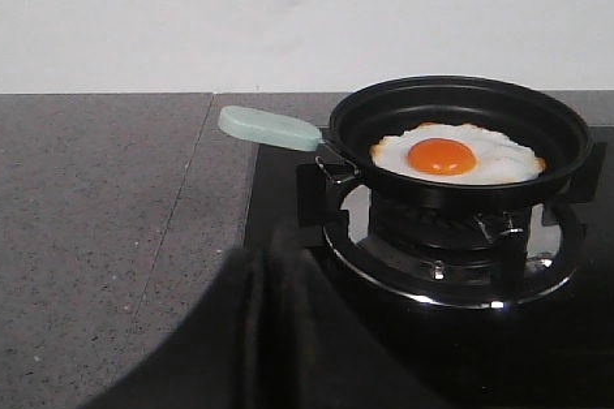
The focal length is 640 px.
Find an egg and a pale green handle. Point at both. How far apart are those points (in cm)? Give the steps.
Egg: pixel (466, 154), depth ≈ 41.2 cm
Pale green handle: pixel (266, 128), depth ≈ 38.0 cm
Gap across the image ≈ 12.9 cm
Depth gap = 41.2 - 38.0 = 3.2 cm
Straight-line distance = sqrt(gap across the image^2 + depth gap^2) = sqrt(12.9^2 + 3.2^2) = 13.3 cm
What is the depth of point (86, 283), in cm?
43.4
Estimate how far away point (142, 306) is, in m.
0.41
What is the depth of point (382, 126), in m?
0.48
